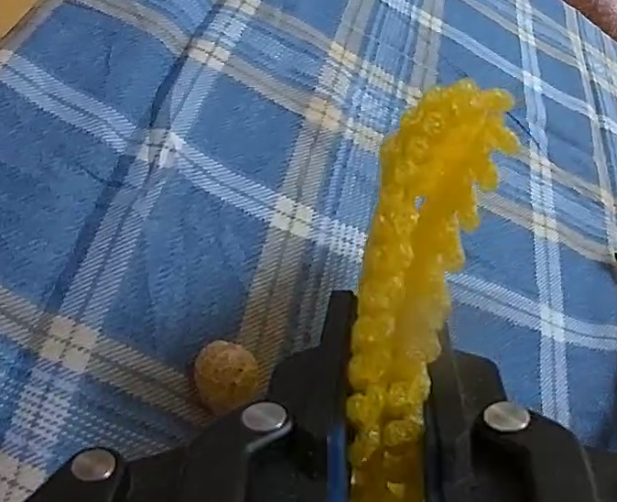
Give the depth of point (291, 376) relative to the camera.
4 inches
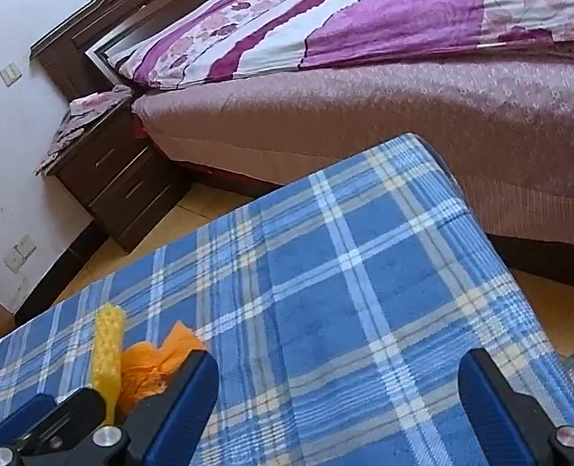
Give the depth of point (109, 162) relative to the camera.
61 inches
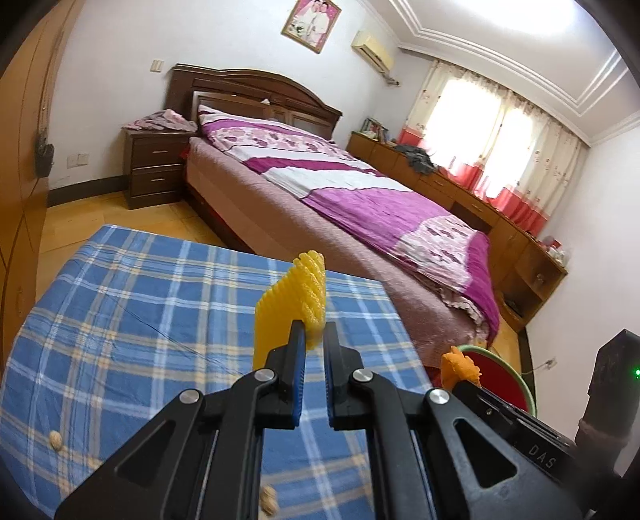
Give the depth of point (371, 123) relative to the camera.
124 inches
